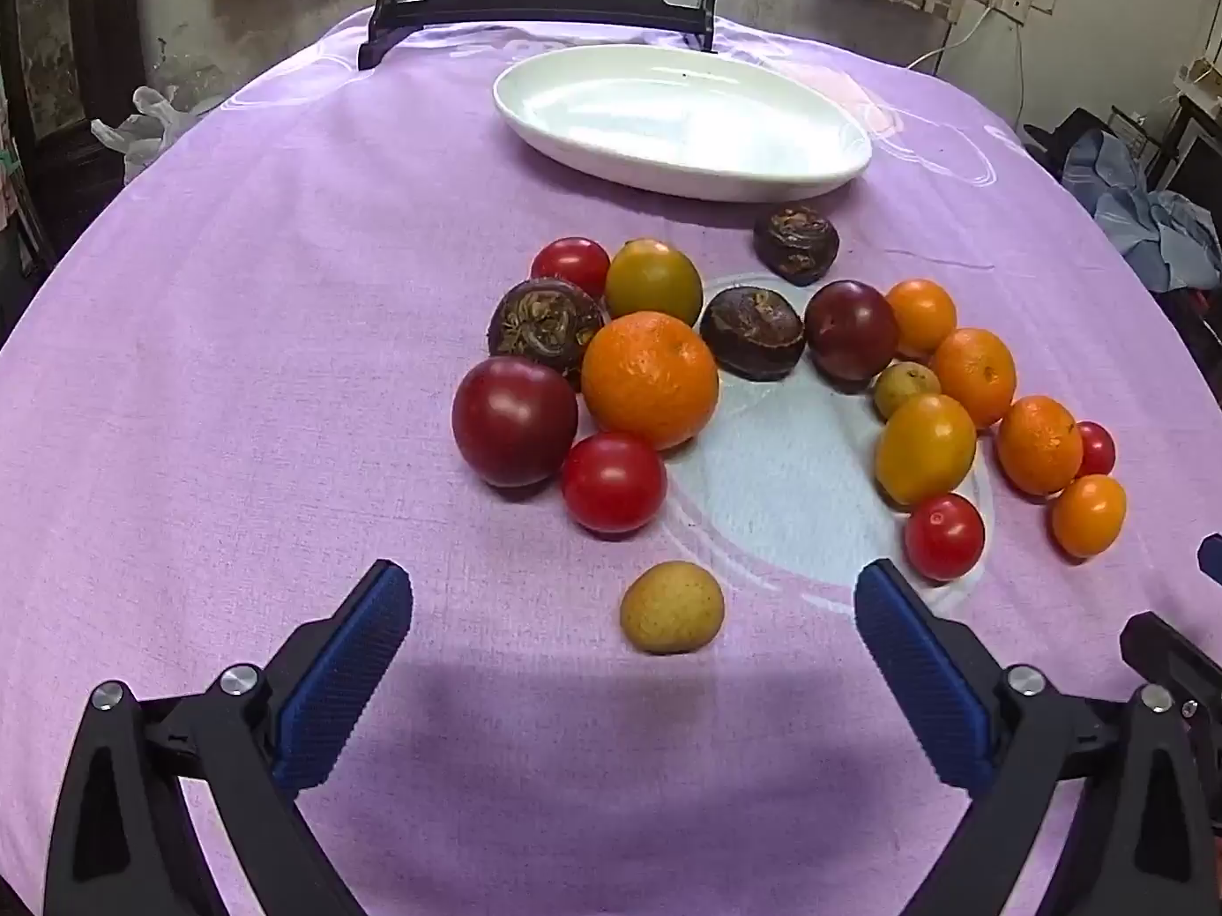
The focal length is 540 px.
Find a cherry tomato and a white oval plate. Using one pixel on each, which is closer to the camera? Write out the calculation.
Cherry tomato: pixel (612, 473), depth ≈ 15.2 cm
White oval plate: pixel (685, 123), depth ≈ 34.7 cm
Depths: 15.2 < 34.7
Answer: cherry tomato
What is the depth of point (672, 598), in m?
0.133
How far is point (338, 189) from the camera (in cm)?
26.3
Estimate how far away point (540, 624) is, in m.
0.146
